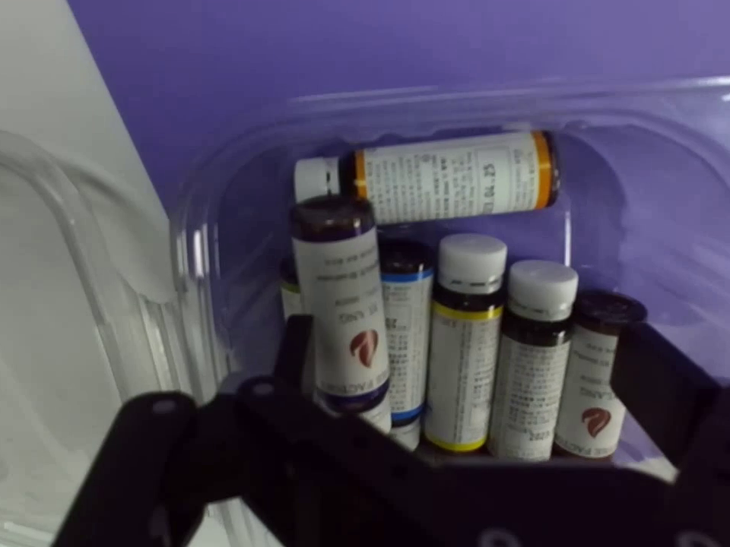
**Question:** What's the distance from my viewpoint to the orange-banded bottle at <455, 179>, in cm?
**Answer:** 16

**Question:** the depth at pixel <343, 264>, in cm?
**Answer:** 15

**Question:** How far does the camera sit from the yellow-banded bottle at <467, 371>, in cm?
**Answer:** 19

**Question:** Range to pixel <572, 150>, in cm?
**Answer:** 18

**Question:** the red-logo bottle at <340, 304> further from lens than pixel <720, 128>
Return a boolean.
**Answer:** false

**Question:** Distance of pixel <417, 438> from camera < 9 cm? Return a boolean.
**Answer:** false

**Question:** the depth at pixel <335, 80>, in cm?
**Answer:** 18

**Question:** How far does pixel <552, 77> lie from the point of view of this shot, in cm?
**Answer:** 17

